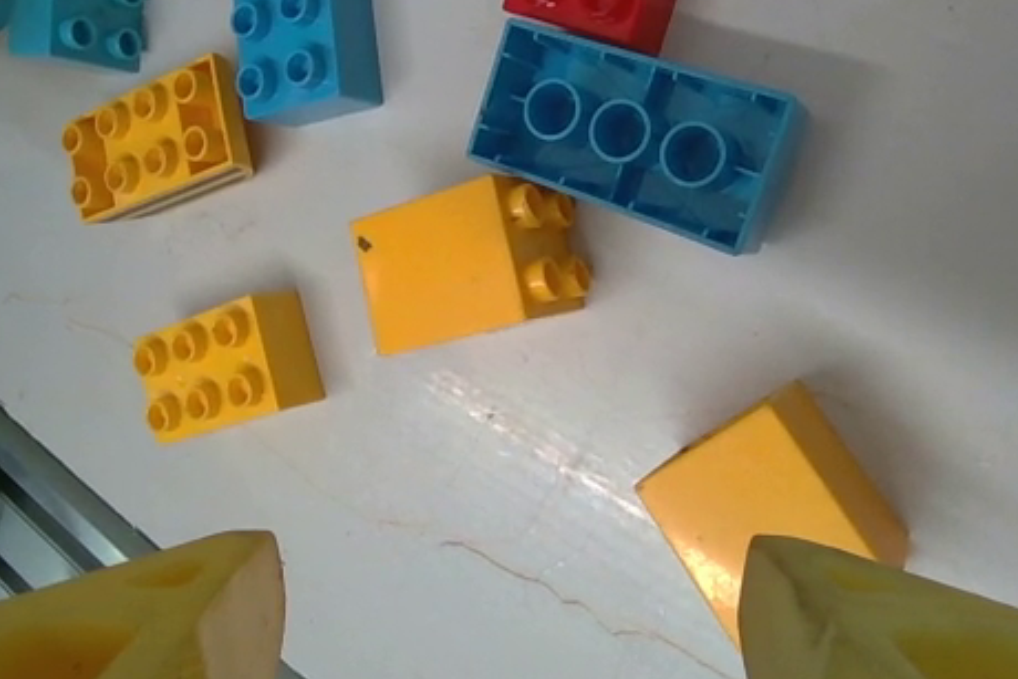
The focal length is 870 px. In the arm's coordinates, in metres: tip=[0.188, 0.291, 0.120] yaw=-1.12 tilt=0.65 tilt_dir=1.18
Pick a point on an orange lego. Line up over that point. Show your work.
Orange lego: at (771, 498)
Where the gripper would land: (695, 446)
Gap right in the picture ~ 0.014 m
Gap up in the picture ~ -0.008 m
Picture right, in the arm's axes = (cos(yaw), sin(yaw)) = (cos(-1.12), sin(-1.12)) = (0.436, -0.900)
Picture up, in the arm's axes = (-sin(yaw), cos(yaw)) = (0.900, 0.436)
Move = gap right * picture right + gap up * picture up = 0.014 * (0.436, -0.900) + (-0.008) * (0.900, 0.436) = (-0.001, -0.016) m
Target = tip + move = (0.188, 0.291) + (-0.001, -0.016) = (0.187, 0.275) m
Length of the move = sqrt((-0.001)**2 + (-0.016)**2) = 0.016 m
Lined up before the move (within 0.02 m)? 0.016 < 0.02, so yes
